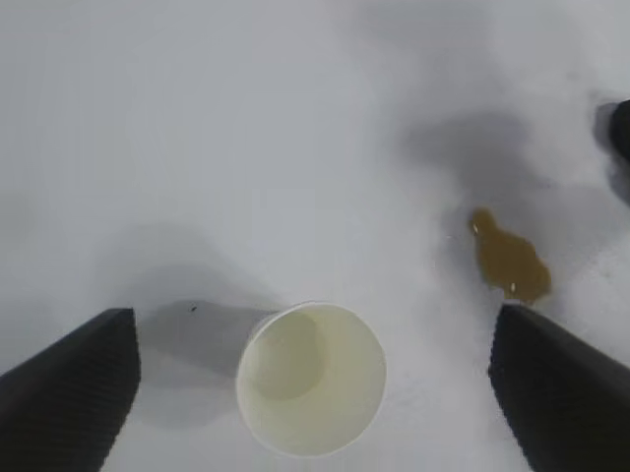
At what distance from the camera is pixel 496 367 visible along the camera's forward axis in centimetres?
12.3

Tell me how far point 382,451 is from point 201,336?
0.13 m

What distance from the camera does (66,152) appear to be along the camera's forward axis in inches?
11.44

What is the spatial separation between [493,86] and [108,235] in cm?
28.0

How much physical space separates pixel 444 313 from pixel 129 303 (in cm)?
19.8

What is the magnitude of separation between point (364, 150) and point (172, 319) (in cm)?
16.2

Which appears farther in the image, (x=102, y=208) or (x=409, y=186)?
(x=409, y=186)

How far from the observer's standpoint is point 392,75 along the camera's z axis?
13.89 inches

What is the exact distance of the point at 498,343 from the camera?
0.12m

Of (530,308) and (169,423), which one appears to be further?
(530,308)

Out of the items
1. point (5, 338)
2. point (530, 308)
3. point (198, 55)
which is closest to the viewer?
point (5, 338)

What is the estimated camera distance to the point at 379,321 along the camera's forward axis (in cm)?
32.8

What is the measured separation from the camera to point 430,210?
13.69 inches

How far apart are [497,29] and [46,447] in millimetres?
383

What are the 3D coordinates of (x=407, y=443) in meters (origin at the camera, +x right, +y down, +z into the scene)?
(0.054, 0.140, 0.323)

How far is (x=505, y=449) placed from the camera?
0.34 m

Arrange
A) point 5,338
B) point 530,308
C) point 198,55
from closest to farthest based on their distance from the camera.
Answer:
point 5,338 < point 198,55 < point 530,308

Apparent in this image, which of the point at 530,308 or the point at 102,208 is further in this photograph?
the point at 530,308

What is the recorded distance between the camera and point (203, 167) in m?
0.31

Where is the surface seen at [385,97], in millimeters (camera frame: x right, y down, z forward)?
(44, -86, 349)

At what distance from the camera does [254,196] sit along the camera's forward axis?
0.32 metres

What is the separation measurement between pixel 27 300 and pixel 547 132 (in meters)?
0.36

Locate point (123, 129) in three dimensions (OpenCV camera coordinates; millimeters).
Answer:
(-116, -55, 301)
